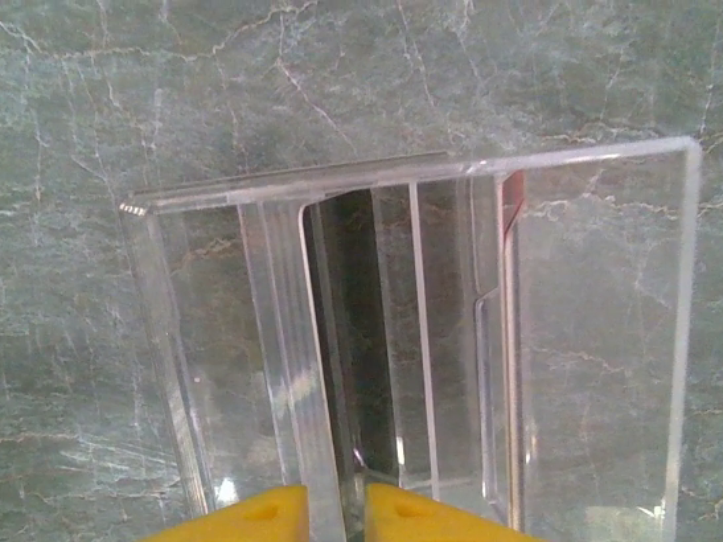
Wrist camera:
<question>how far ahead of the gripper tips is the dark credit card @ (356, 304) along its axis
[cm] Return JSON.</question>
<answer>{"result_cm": 7.1}</answer>
